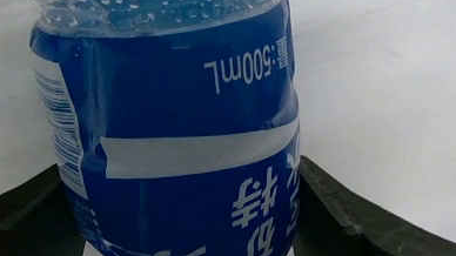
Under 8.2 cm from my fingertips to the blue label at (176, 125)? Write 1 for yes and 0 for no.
1
